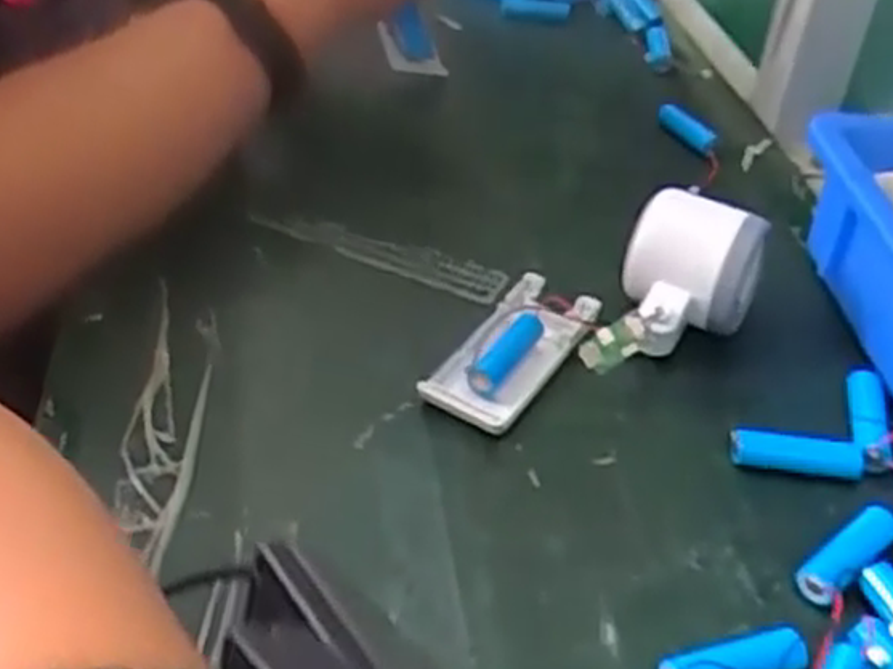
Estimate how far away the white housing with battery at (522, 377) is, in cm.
50.9
